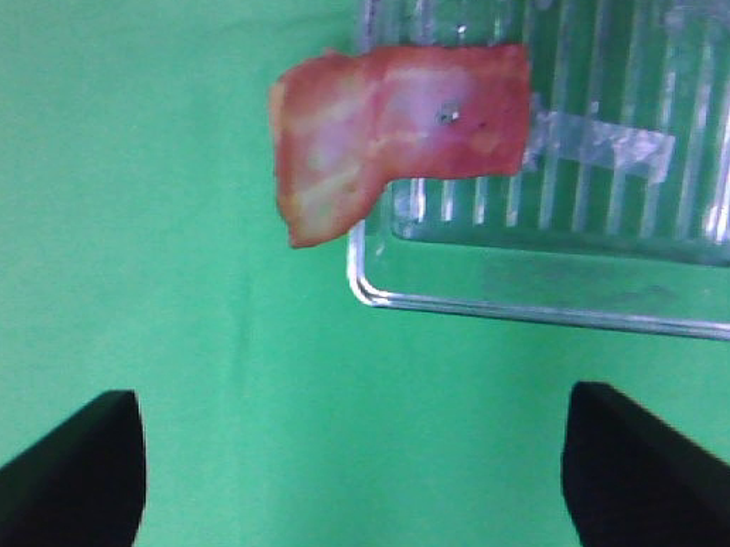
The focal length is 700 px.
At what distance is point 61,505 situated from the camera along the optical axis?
0.293ft

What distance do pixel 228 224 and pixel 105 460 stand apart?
160 millimetres

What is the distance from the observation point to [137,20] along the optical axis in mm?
237

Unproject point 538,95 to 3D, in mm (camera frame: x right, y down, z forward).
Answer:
(56, -58, 227)

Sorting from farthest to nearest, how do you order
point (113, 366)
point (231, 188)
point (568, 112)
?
point (113, 366) → point (231, 188) → point (568, 112)

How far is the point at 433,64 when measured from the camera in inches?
8.91

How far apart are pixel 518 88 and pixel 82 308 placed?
18.3 cm

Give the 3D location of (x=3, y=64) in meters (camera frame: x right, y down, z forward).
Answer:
(-0.129, -0.075, 0.247)

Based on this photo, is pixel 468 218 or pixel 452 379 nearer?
pixel 468 218

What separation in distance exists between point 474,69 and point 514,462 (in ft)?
0.49

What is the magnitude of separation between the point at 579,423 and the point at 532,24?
15.0cm

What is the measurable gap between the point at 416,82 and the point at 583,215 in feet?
0.24

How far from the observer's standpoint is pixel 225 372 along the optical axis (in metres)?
0.28

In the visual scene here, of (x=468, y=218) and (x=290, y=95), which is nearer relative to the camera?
(x=290, y=95)

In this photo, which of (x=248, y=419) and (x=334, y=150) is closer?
(x=334, y=150)

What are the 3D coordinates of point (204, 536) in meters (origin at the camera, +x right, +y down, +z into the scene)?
(-0.069, 0.112, 0.303)

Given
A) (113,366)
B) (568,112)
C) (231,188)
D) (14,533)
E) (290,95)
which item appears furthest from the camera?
(113,366)

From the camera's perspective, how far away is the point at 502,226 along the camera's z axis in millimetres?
244

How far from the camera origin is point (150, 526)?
304 millimetres

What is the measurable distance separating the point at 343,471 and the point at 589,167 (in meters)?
0.15

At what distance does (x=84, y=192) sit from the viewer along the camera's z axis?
0.849 feet

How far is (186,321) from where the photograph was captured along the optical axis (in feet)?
0.89

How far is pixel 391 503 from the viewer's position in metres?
0.29
